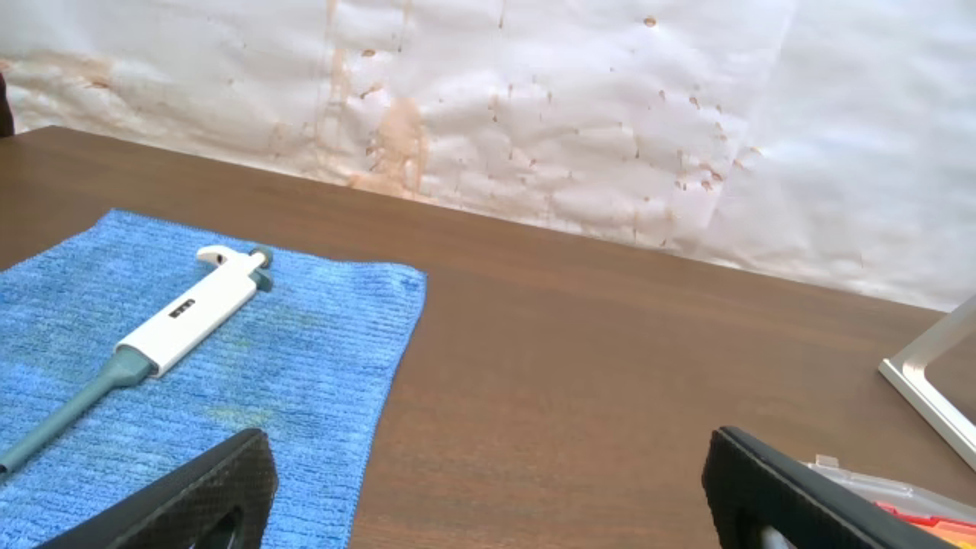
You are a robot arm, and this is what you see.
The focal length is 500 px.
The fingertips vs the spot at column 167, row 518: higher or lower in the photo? higher
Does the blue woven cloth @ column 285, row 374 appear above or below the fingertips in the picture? above
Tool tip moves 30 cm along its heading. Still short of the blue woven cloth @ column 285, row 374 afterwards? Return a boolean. false
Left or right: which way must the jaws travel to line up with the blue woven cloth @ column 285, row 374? left
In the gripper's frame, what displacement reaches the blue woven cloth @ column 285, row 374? 13.8 cm to the left, then 12.9 cm down, then 18.3 cm forward
